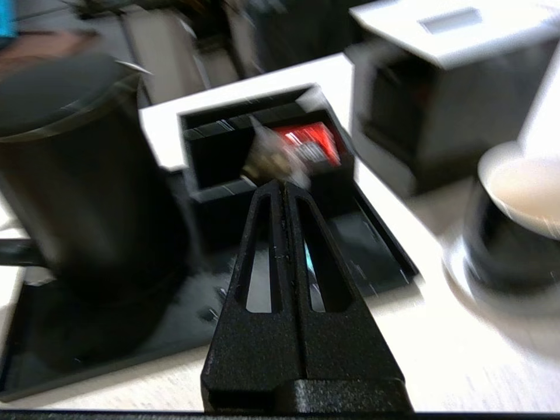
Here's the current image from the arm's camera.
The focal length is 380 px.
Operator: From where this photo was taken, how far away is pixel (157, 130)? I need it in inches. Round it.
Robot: Its depth is about 22 inches.
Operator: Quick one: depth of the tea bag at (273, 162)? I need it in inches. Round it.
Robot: It's about 14 inches away.
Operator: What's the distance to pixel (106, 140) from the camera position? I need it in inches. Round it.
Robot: Roughly 10 inches.
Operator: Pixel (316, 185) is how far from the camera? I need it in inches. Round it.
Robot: Roughly 15 inches from the viewpoint.
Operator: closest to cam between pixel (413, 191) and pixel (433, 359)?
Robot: Pixel (433, 359) is closer to the camera.
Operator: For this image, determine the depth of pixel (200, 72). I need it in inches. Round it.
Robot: About 59 inches from the camera.
